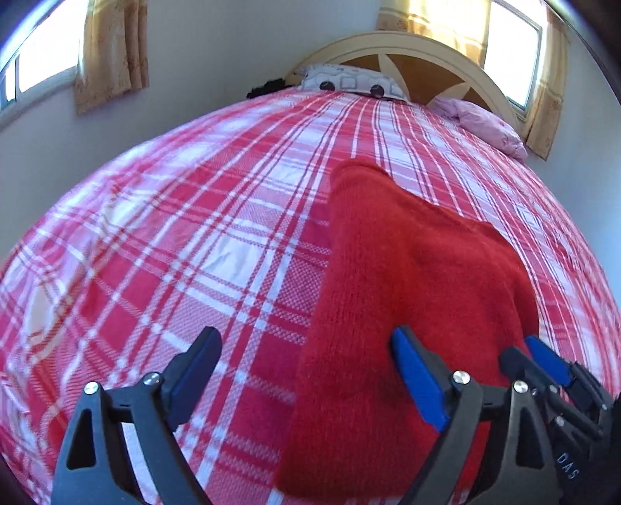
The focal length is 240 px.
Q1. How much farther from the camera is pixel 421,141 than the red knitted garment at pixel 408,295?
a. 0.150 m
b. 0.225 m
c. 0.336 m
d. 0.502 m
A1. c. 0.336 m

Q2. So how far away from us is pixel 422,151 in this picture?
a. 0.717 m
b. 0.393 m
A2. b. 0.393 m

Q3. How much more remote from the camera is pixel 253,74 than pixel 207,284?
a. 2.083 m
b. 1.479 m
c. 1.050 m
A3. c. 1.050 m

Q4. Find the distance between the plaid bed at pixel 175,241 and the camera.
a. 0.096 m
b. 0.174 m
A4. b. 0.174 m

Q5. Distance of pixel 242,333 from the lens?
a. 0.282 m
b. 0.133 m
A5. b. 0.133 m

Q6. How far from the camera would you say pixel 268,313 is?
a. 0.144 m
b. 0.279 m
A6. a. 0.144 m

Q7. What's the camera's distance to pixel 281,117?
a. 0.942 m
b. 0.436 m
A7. b. 0.436 m

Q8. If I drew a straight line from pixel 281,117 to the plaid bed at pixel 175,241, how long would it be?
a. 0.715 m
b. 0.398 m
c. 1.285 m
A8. b. 0.398 m

